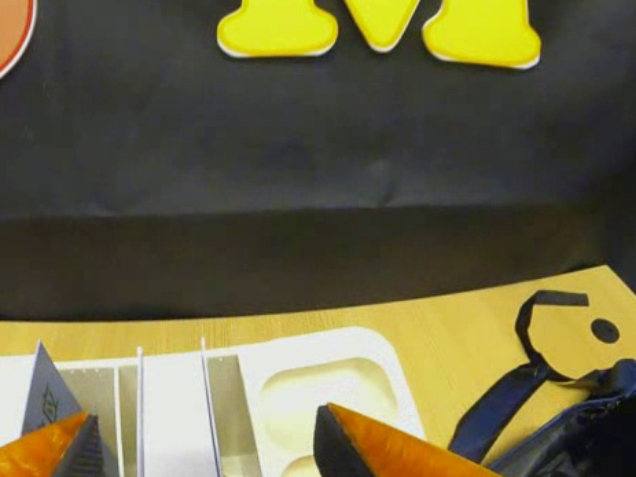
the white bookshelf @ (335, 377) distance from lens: 27 cm
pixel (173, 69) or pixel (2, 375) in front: pixel (2, 375)
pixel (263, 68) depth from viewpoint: 37 cm
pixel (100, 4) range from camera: 30 cm
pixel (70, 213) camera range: 40 cm
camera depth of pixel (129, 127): 37 cm
